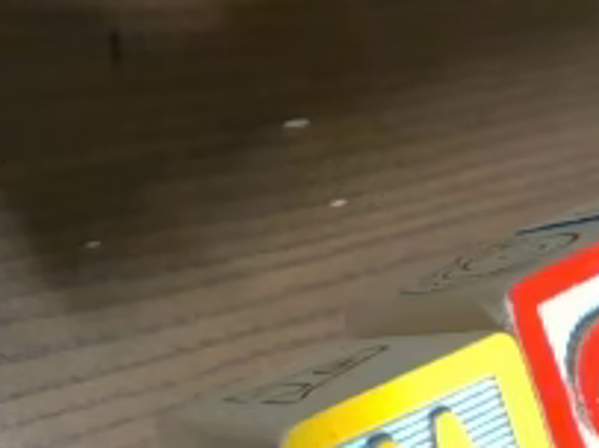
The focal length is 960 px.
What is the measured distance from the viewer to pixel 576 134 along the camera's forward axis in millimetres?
230

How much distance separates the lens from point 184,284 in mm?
165

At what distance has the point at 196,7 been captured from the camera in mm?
161

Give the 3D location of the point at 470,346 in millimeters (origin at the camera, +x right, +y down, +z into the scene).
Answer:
(17, 12, 98)

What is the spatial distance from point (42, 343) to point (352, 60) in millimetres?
80

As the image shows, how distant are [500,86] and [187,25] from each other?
0.262 ft

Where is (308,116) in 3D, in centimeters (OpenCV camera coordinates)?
(0.1, -2.0, 17.9)

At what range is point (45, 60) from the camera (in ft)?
0.476

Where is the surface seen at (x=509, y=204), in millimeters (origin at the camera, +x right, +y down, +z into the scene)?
(45, -4, 217)

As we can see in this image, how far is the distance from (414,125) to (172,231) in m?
0.060

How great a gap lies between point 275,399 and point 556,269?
33mm

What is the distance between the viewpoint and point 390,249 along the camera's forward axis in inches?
7.70

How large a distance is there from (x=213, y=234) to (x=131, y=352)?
0.025m

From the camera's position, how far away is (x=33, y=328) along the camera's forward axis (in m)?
0.148

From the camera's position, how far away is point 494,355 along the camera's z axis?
0.326 feet

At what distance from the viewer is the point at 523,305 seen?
10.3cm

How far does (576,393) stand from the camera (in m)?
0.104
